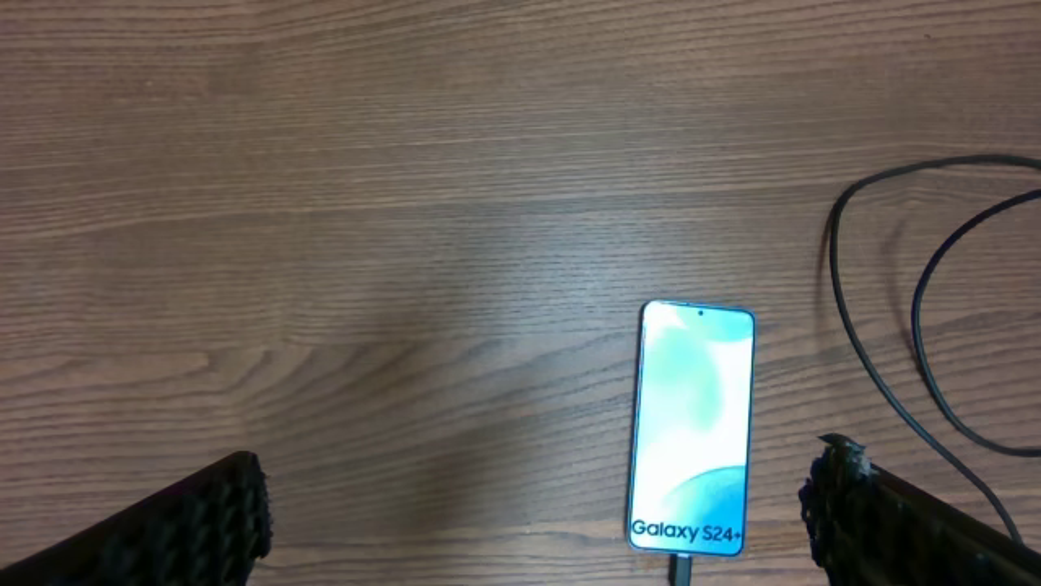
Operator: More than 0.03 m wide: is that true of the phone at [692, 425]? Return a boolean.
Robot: True
